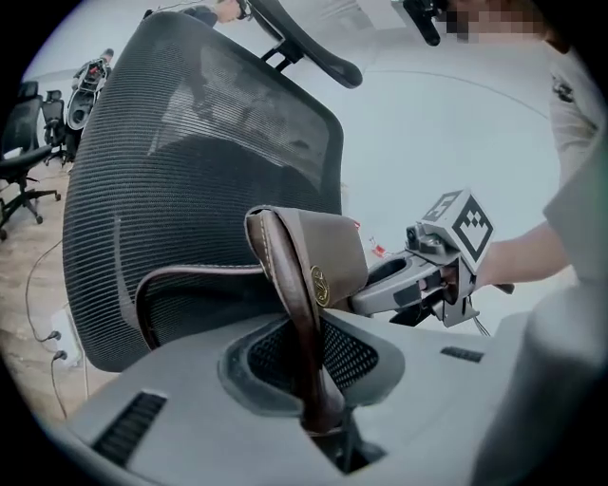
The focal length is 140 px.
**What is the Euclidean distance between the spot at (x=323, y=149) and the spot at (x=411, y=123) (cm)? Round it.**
Roughly 110 cm

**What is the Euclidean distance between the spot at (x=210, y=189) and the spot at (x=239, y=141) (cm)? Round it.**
Roughly 8 cm

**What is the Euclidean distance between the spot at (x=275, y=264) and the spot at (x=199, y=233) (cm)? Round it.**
Roughly 9 cm

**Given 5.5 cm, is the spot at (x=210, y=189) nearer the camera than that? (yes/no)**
No

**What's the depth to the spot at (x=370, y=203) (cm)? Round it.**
Roughly 103 cm

